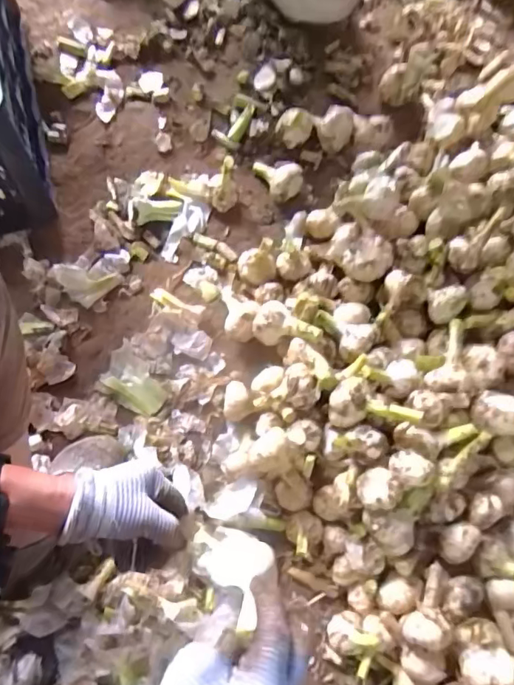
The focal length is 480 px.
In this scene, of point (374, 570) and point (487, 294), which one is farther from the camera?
point (487, 294)

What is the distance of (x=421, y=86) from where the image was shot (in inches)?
36.18

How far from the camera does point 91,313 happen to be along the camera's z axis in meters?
0.72

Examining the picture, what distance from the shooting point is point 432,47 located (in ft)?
3.14

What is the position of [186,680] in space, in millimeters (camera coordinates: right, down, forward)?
(-42, 205, 259)

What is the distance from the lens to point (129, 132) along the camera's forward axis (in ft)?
2.72

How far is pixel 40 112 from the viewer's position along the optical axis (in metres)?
0.83

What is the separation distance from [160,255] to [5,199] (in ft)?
0.78

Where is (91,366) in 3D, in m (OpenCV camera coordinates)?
(-0.256, 0.041, 0.705)

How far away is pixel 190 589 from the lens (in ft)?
1.90

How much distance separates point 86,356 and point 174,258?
20.6 cm

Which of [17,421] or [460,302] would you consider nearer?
[17,421]

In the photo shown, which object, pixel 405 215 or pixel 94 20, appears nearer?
pixel 405 215

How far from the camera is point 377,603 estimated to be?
588mm

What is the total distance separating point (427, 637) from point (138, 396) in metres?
0.47

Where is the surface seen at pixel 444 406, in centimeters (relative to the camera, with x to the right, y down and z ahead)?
(21.8, 8.7, 62.8)

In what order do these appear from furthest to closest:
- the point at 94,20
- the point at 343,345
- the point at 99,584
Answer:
the point at 94,20 > the point at 343,345 > the point at 99,584

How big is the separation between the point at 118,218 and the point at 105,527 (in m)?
0.57

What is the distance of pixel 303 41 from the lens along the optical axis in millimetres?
923

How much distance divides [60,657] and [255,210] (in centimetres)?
72.0

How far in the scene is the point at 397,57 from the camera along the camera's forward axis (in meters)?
0.95

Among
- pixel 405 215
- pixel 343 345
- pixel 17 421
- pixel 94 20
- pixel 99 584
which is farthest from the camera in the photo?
pixel 94 20

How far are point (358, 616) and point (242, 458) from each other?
0.830ft
